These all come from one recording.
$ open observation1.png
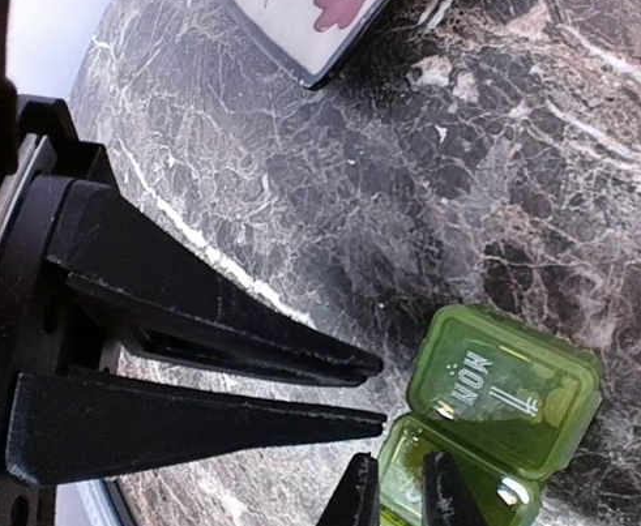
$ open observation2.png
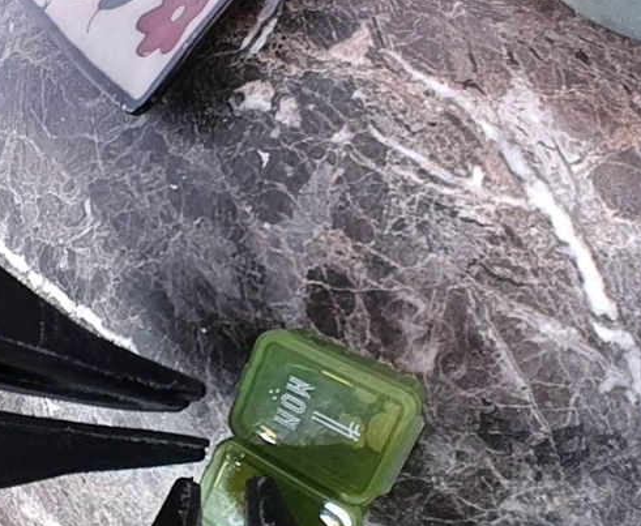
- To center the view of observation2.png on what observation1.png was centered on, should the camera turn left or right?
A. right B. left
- B.
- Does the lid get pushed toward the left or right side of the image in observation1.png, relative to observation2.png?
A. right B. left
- A.
